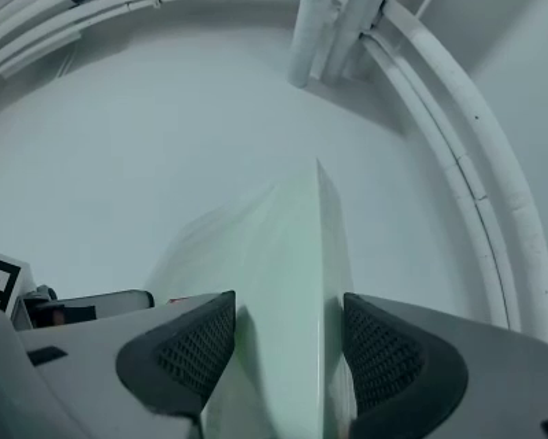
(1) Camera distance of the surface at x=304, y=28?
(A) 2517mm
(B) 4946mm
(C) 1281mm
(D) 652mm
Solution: D
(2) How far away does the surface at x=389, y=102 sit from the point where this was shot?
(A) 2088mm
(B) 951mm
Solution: B
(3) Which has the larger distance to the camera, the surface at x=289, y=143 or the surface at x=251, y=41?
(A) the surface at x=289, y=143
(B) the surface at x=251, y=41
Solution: B
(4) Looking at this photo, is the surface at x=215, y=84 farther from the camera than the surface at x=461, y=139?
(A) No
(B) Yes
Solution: B
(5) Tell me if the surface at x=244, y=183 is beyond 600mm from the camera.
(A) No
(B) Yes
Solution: B
